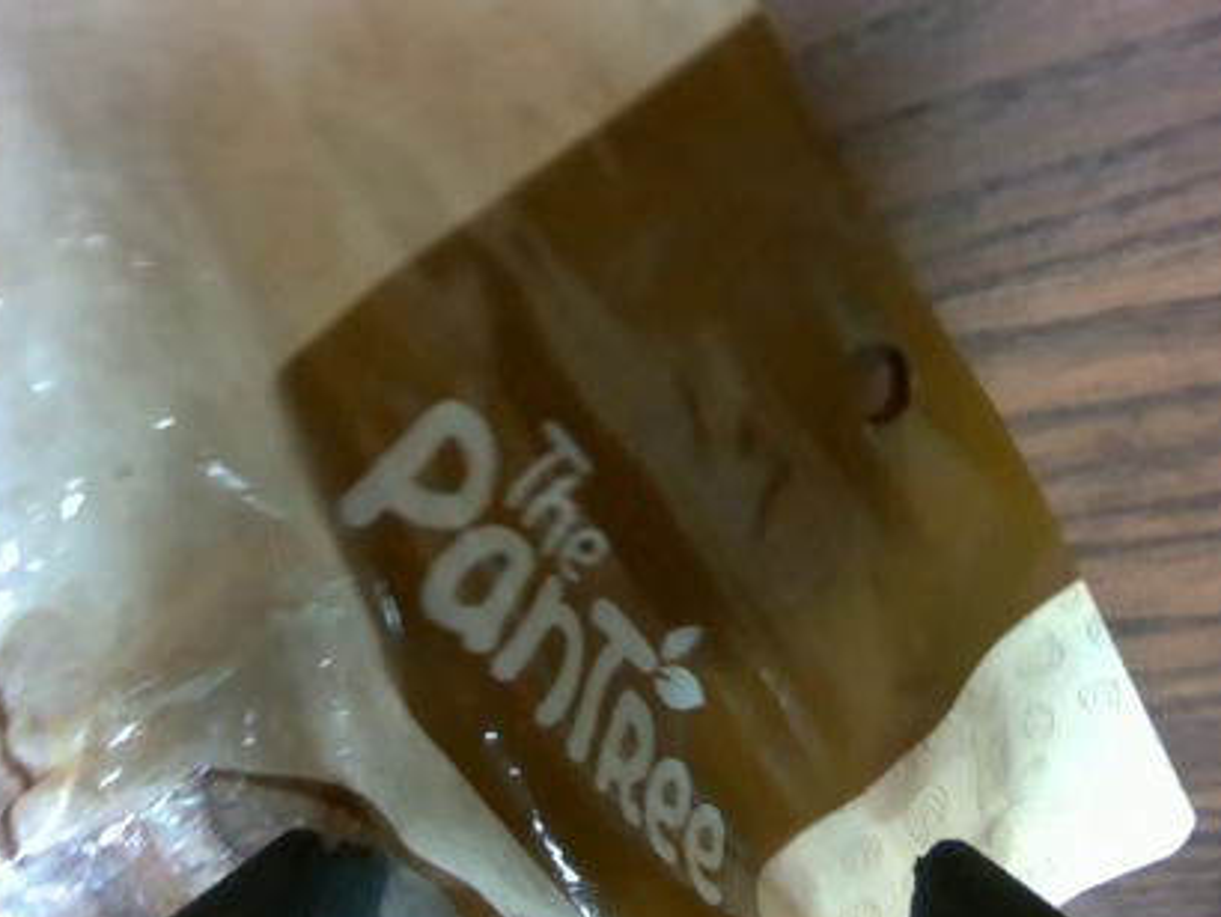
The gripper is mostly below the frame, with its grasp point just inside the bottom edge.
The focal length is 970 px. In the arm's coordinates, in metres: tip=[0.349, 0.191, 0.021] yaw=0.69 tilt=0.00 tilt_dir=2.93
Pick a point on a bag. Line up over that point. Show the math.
Bag: pixel (358, 457)
Going straight down, the gripper lands at: (637, 820)
Offset right in the image ≈ -0.028 m
Offset up in the image ≈ 0.036 m
Image right, in the arm's axes = (cos(yaw), sin(yaw)) = (cos(0.69), sin(0.69)) = (0.771, 0.637)
Image up, in the arm's axes = (-sin(yaw), cos(yaw)) = (-0.637, 0.771)
Move = offset right · image right + offset up · image up = -0.028 · (0.771, 0.637) + 0.036 · (-0.637, 0.771) = (-0.045, 0.010) m
Goal = tip + move = (0.349, 0.191) + (-0.045, 0.010) = (0.304, 0.201) m
Length of the move = √((-0.045)² + 0.010²) = 0.046 m
Lined up before the move (within 0.02 m)? 0.046 ≥ 0.02, so no
